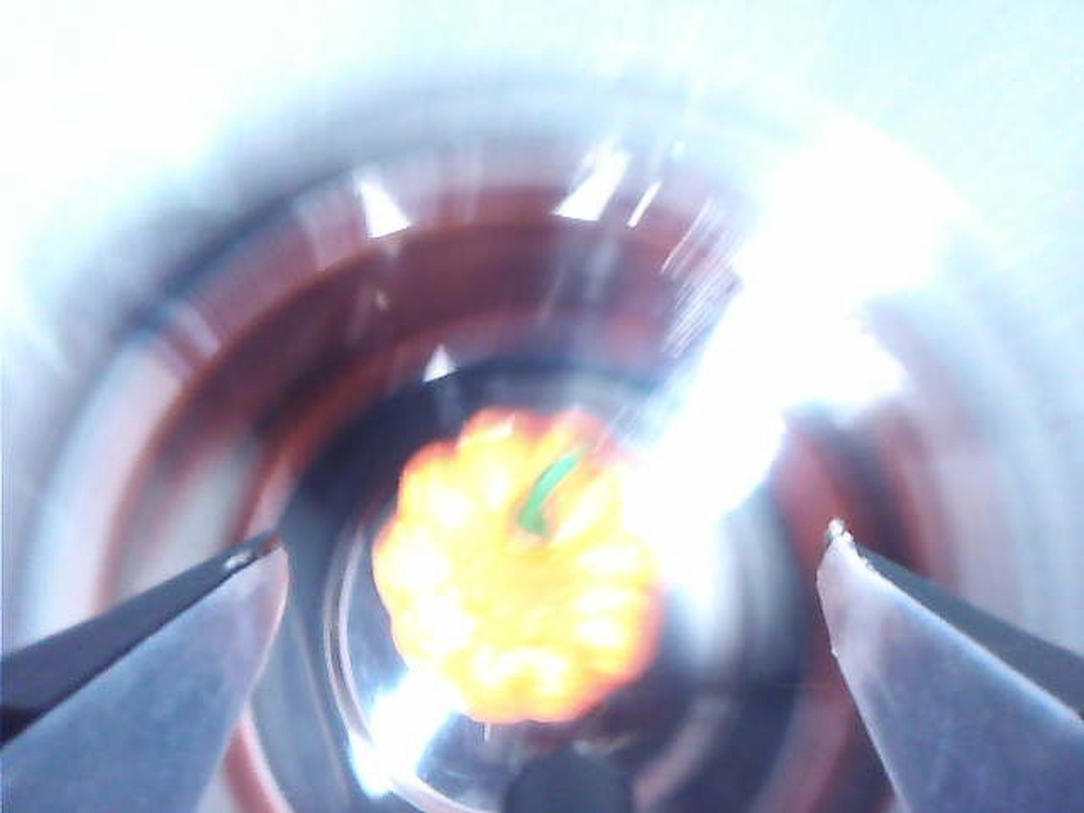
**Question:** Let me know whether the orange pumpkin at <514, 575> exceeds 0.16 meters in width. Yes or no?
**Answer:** No

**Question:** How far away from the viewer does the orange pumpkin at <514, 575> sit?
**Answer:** That's 0.191 meters.

